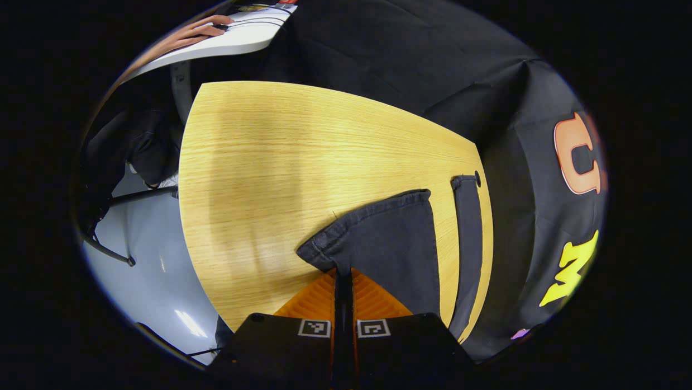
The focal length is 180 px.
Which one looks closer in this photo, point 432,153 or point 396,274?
point 396,274

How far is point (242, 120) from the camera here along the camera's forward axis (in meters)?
0.132

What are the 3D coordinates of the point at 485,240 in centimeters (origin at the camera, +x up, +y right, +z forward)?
(-14.4, 39.6, 38.0)

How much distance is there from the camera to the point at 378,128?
22.1cm

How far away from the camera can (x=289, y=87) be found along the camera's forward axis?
0.540 feet

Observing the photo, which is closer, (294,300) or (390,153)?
(294,300)

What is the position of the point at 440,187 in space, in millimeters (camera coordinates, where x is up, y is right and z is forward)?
(15, 161, 273)

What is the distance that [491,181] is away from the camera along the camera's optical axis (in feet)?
1.471

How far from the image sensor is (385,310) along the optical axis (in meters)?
0.081

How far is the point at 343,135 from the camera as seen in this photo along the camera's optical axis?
7.38 inches

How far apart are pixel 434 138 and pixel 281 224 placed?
0.322 meters

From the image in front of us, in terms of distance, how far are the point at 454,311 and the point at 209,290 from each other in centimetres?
42.9

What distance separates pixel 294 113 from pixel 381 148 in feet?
0.378

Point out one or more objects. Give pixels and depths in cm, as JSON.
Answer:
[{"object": "wooden table", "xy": [281, 163], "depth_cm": 14.5}, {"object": "cuff", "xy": [376, 208], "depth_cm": 18.3}]

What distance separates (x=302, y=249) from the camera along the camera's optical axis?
0.444ft

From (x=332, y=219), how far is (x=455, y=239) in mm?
252

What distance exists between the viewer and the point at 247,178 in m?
0.127

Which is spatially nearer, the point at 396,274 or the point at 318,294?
the point at 318,294
